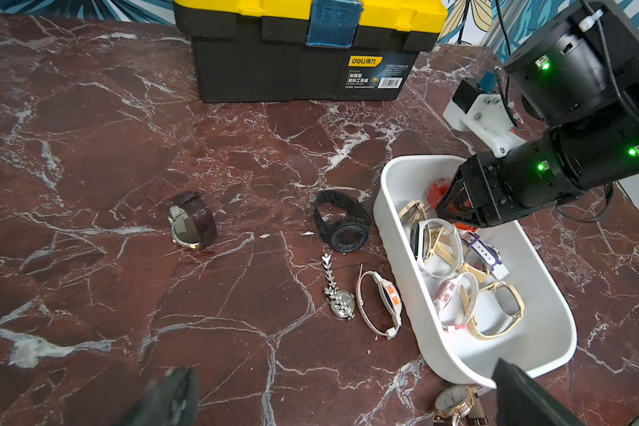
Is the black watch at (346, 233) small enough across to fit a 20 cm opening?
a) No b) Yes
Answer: b)
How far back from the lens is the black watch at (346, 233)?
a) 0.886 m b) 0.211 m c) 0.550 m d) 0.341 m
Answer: d)
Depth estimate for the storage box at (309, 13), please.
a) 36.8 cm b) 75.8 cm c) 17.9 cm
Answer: a)
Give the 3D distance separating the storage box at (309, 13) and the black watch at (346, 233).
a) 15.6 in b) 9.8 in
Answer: b)
